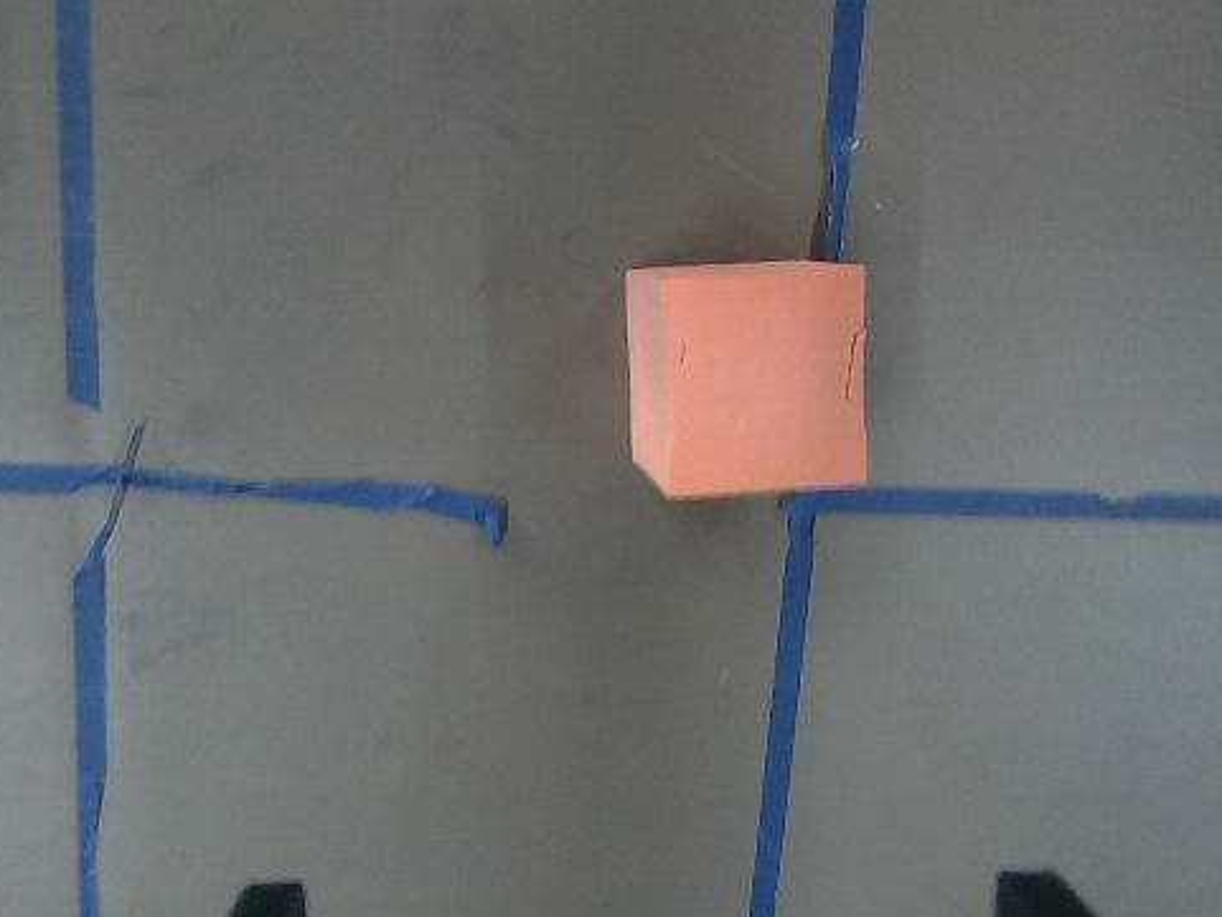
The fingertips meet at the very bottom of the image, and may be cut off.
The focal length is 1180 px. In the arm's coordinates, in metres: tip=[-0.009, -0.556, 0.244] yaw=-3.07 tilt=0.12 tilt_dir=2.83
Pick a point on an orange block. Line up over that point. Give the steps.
Orange block: at (745, 351)
Where the gripper would land: (517, 553)
Offset right in the image ≈ 0.061 m
Offset up in the image ≈ 0.068 m
Image right, in the arm's axes = (cos(yaw), sin(yaw)) = (cos(-3.07), sin(-3.07)) = (-0.997, -0.072)
Image up, in the arm's axes = (-sin(yaw), cos(yaw)) = (0.072, -0.997)
Move = offset right × image right + offset up × image up = 0.061 × (-0.997, -0.072) + 0.068 × (0.072, -0.997) = (-0.056, -0.072) m
Goal = tip + move = (-0.009, -0.556) + (-0.056, -0.072) = (-0.065, -0.628) m
Length of the move = √((-0.056)² + (-0.072)²) = 0.091 m
Lined up before moving (within 0.02 m)? 0.091 ≥ 0.02, so no
